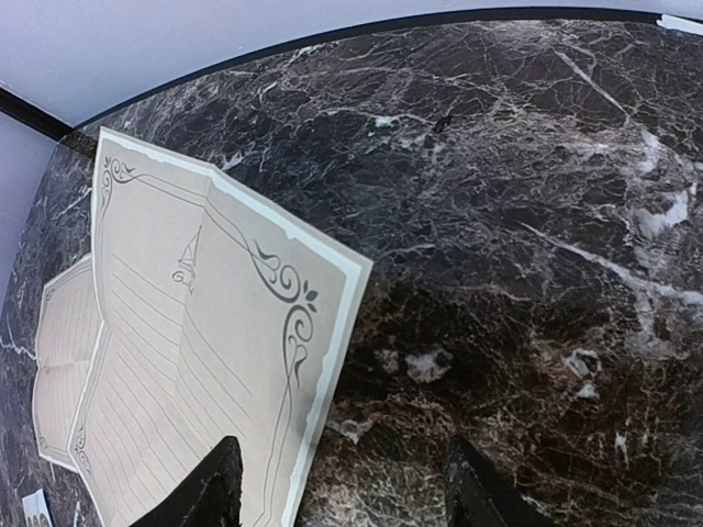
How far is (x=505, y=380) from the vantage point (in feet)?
0.370

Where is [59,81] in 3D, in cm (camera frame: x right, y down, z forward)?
(-37.8, -24.5, 36.6)

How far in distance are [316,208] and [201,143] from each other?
120 millimetres

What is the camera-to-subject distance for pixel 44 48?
0.293 metres

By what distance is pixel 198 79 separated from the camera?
0.893 ft

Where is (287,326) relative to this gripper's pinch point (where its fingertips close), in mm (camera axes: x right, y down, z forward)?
(-16, -34, 12)

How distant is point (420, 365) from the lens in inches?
5.04

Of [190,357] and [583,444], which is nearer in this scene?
[583,444]

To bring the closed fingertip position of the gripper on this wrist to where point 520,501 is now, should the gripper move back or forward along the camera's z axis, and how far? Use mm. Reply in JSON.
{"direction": "back", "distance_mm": 34}

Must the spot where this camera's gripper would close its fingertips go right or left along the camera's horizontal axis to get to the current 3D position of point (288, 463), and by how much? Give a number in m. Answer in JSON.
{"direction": "left", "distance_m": 0.018}

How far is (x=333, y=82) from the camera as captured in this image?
0.626 feet

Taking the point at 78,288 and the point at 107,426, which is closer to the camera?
the point at 107,426

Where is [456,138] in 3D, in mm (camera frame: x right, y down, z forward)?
(48, -52, 146)

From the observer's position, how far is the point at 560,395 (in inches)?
4.02

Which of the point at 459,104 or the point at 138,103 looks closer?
the point at 459,104

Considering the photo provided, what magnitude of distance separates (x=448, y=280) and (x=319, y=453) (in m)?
0.084

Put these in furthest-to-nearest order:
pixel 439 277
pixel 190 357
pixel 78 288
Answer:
pixel 78 288, pixel 190 357, pixel 439 277

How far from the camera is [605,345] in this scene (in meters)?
0.099

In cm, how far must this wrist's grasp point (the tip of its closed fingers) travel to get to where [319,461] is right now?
5.0

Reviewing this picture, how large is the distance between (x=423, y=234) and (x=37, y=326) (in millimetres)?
414

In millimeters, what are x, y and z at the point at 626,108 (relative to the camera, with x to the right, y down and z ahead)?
(115, -63, 112)

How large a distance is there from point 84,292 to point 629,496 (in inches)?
14.23

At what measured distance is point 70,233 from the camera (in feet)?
1.060

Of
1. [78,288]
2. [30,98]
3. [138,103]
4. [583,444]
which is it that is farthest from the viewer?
[30,98]

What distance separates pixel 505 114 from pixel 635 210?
65mm

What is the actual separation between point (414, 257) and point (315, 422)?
72mm

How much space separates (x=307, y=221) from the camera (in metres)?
0.171
